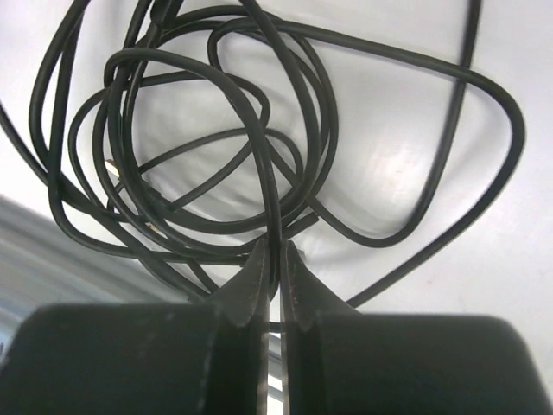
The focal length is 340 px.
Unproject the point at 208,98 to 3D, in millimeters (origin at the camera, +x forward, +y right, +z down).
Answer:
(233, -48, -78)

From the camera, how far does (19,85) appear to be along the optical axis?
256 millimetres

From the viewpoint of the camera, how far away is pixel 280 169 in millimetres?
229

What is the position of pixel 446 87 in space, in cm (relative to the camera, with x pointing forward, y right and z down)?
(20.6, 10.4, -7.7)

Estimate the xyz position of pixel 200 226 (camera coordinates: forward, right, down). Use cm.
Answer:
(23.5, -5.4, 1.0)

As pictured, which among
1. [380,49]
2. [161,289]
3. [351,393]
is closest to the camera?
[351,393]

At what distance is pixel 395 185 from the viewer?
22.4cm

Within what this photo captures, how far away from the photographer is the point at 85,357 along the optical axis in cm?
3.1

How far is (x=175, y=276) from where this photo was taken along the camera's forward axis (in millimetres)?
242

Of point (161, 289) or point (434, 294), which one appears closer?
point (434, 294)

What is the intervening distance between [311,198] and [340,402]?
0.642 feet

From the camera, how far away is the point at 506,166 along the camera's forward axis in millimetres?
205

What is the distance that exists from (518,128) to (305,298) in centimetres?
19.0

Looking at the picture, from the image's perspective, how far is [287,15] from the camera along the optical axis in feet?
0.698

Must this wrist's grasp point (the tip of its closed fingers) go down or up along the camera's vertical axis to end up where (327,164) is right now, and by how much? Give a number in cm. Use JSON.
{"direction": "up", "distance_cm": 4.8}

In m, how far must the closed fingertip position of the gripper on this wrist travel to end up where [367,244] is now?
0.100

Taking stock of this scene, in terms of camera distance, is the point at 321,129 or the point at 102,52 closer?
the point at 321,129

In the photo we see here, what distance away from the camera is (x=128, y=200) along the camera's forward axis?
0.259 metres

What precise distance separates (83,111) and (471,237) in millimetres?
284

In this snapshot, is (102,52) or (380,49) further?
(102,52)

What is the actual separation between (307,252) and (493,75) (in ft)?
0.531

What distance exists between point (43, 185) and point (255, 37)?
0.676ft

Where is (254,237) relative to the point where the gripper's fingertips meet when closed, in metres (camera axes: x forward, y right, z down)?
(0.103, -0.016, 0.001)

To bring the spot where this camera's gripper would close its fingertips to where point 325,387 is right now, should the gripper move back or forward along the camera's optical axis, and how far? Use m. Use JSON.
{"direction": "back", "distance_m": 0.117}

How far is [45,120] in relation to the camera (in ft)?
0.845

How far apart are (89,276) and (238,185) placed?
158 millimetres

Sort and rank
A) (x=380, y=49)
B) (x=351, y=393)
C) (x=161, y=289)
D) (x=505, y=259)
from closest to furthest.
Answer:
(x=351, y=393) → (x=380, y=49) → (x=505, y=259) → (x=161, y=289)
